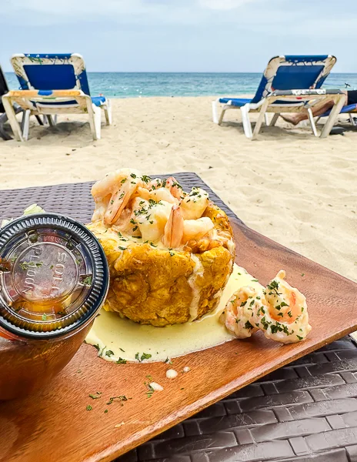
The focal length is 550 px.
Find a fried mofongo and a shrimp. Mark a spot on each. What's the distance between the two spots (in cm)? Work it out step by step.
Fried mofongo: pixel (161, 247), depth ≈ 34.9 cm
Shrimp: pixel (269, 312), depth ≈ 33.5 cm
Offset in the image plane ≈ 7.6 cm
Depth offset = 34.9 − 33.5 = 1.4 cm
Straight-line distance = √(offset in the image plane² + depth offset²) = √(7.6² + 1.4²) = 7.7 cm
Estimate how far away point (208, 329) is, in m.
0.362
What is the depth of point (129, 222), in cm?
36.4
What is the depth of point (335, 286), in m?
0.398
